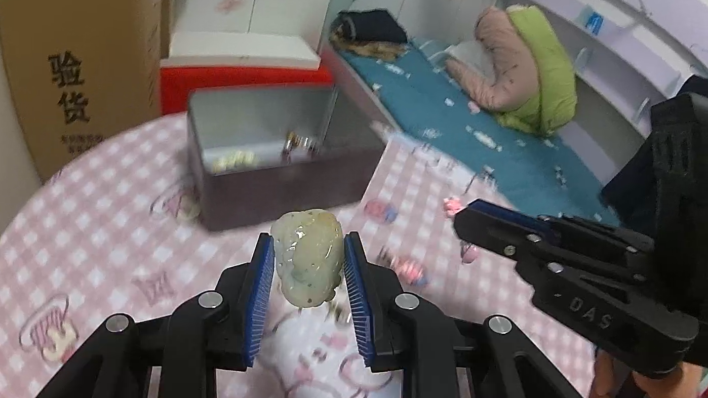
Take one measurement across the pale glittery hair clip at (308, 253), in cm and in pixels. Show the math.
Physical span ≈ 4.1 cm
Edges: (303, 210), (316, 306)
Apparent span = sqrt((316 - 303)^2 + (306 - 210)^2) = 97 px
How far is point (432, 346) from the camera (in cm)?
6.1
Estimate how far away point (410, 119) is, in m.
1.046
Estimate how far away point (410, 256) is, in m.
0.252
